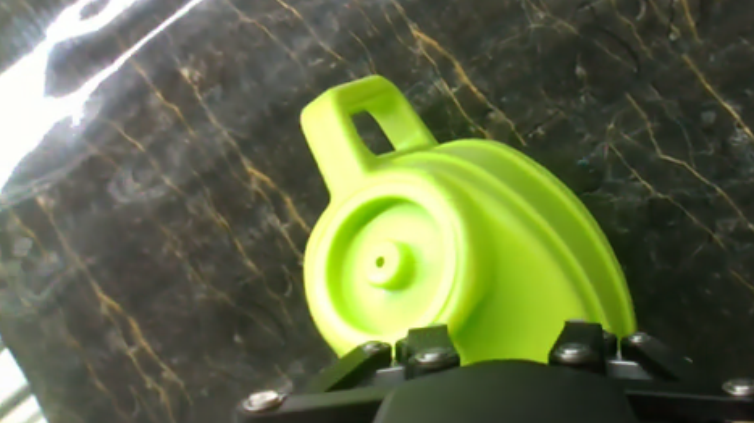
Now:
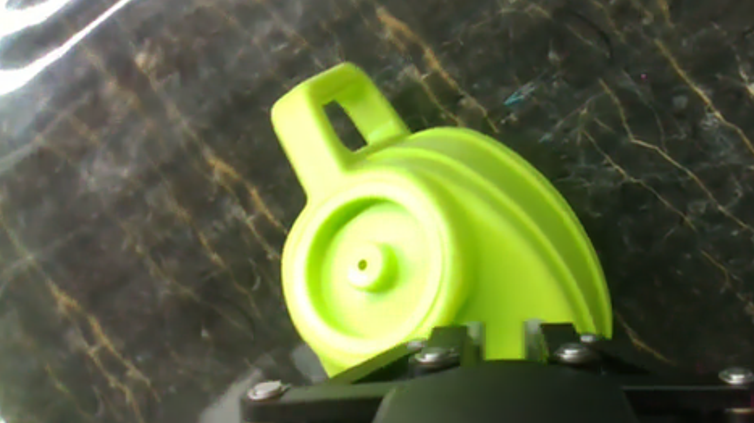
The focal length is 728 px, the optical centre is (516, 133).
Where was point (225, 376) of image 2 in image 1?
[255, 382]
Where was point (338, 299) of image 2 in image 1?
[356, 296]
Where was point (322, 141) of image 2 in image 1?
[347, 145]
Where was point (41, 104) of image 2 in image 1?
[92, 115]
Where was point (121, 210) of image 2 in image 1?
[164, 216]
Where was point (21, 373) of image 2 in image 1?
[63, 375]
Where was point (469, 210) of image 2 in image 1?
[486, 213]
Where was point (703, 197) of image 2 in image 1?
[732, 215]
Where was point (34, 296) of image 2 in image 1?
[80, 296]
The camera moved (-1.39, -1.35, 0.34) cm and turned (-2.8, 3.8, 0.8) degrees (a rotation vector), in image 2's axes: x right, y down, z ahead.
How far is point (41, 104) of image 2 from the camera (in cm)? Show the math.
In image 1: (92, 115)
Lens distortion: small
Corrected for the turn = (92, 115) rotated by (2.8, -3.8, -0.8) degrees = (23, 84)
Parallax in y = 84 − 104 = -20 px
Pixels from centre = 84 − 133 = -49 px
Depth = (focal length × move down − pixels from centre × move ahead) / parallax = (728 × (-1.35) − (-49) × 0.34) / (-20) = (-982.8 − (-16.66)) / (-20) = -966.14 / (-20) = 48.3 cm
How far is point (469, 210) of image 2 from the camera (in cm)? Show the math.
In image 1: (486, 213)
Lens distortion: small
Corrected for the turn = (486, 213) rotated by (2.8, -3.8, -0.8) degrees = (439, 178)
Parallax in y = 178 − 210 = -32 px
Pixels from centre = 178 − 133 = 45 px
Depth = (focal length × move down − pixels from centre × move ahead) / parallax = (728 × (-1.35) − 45 × 0.34) / (-32) = (-982.8 − 15.3) / (-32) = -998.1 / (-32) = 31.2 cm
